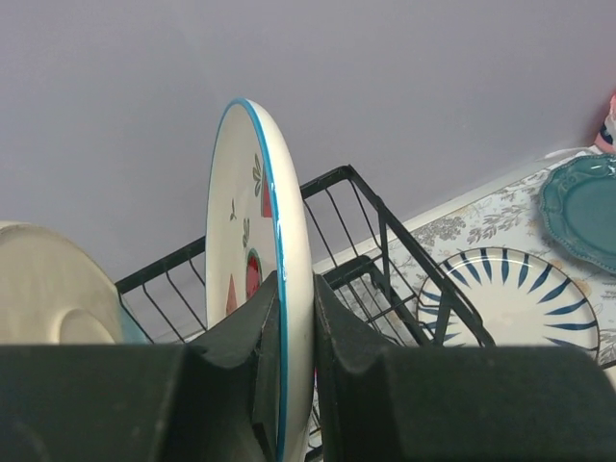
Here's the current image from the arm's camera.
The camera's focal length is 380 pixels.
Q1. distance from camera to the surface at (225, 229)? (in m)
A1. 0.24 metres

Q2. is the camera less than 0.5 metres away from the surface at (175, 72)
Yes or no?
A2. Yes

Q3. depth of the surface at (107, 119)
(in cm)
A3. 33 centimetres

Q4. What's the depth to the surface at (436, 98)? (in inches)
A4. 18 inches

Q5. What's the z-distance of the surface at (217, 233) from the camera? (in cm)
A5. 25 centimetres

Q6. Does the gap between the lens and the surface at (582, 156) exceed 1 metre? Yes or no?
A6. No

